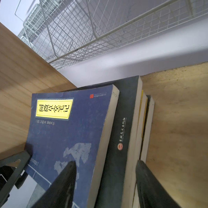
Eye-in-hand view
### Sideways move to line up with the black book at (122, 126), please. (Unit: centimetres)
right by 2.0 cm

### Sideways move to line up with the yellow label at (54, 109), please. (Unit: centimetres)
left by 8.2 cm

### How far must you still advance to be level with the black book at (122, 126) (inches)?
~1.5 in

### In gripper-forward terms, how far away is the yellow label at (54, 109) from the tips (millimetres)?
~105 mm

